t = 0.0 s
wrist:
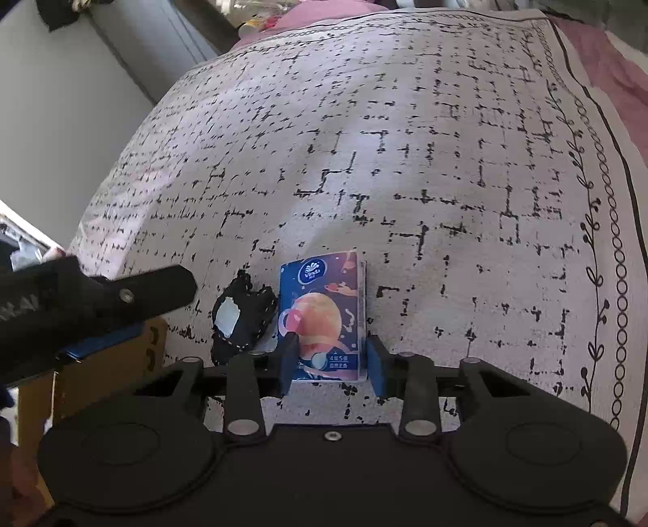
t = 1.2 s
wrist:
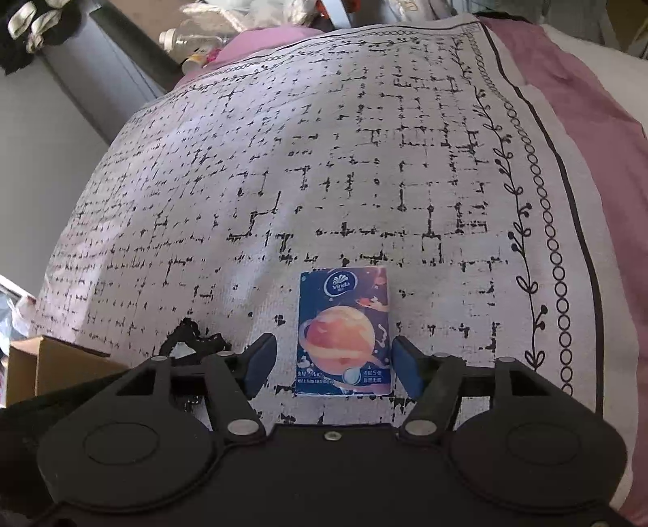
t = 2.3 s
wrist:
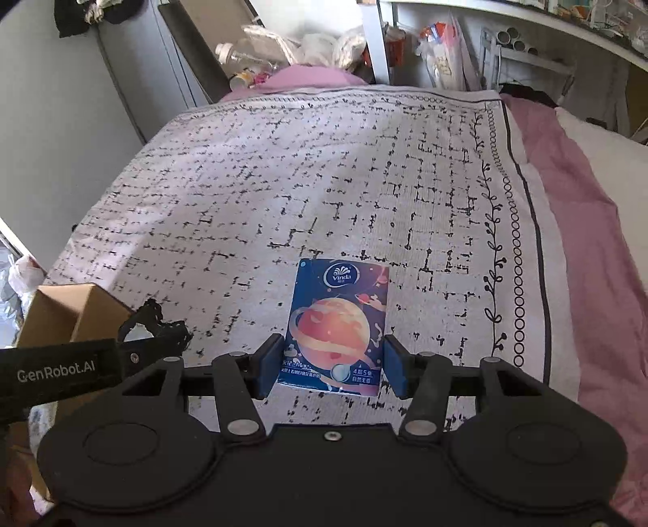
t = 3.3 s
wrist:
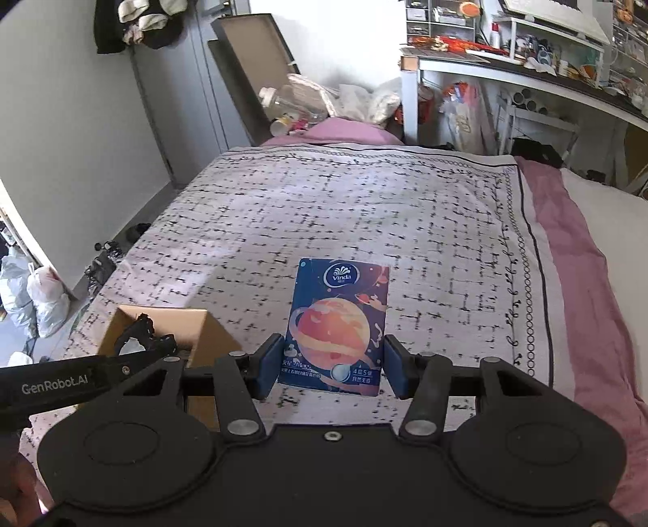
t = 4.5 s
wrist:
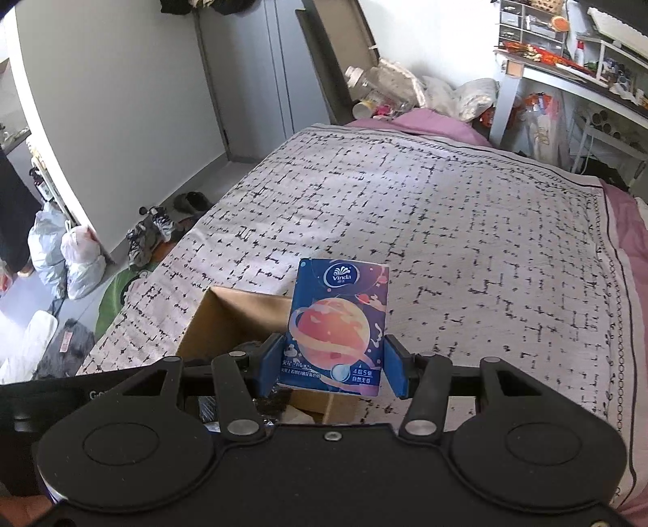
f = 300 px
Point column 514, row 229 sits 0.408 meters from the camera.
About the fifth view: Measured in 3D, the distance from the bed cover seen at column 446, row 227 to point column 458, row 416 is 0.280 meters.
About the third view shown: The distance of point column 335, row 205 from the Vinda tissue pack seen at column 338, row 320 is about 0.214 meters.
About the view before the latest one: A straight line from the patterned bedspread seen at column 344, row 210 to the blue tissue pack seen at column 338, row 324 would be 0.405 meters long.
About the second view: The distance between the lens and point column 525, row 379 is 0.070 meters.
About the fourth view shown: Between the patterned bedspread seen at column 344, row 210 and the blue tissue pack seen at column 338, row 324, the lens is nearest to the blue tissue pack.
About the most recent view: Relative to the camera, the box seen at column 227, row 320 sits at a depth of 0.315 meters.
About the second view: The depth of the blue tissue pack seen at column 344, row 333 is 0.135 meters.
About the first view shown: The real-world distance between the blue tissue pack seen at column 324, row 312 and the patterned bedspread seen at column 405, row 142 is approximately 0.158 meters.
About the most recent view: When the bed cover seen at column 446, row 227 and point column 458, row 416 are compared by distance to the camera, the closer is point column 458, row 416.
